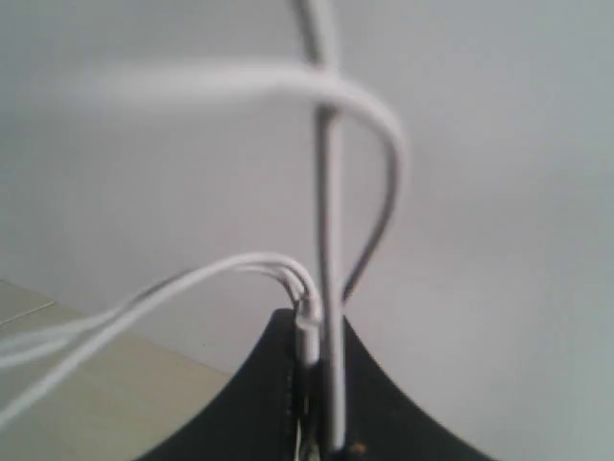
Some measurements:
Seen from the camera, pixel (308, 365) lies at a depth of 106 millimeters.
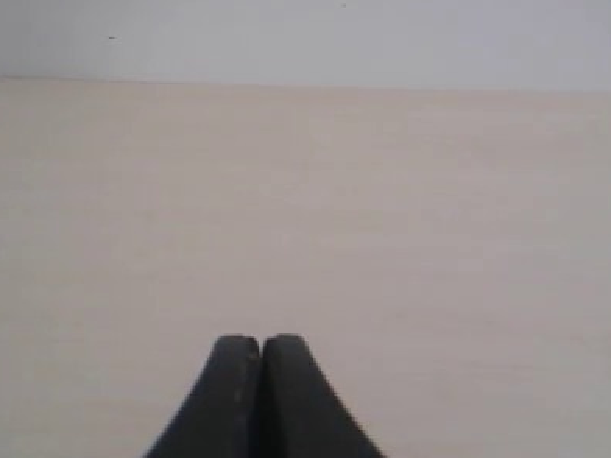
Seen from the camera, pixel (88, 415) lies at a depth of 363 millimeters.
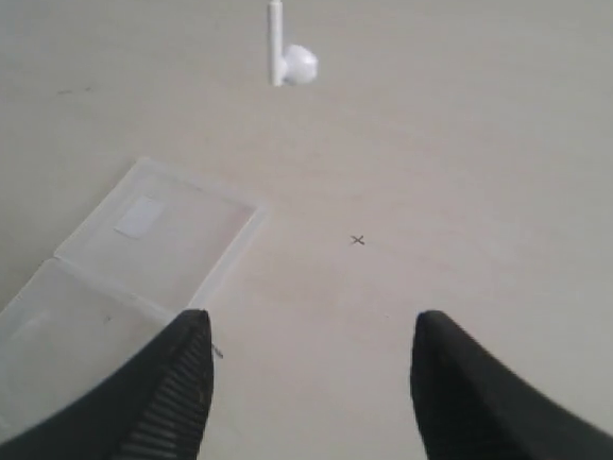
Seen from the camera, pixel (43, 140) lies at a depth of 424 millimeters.
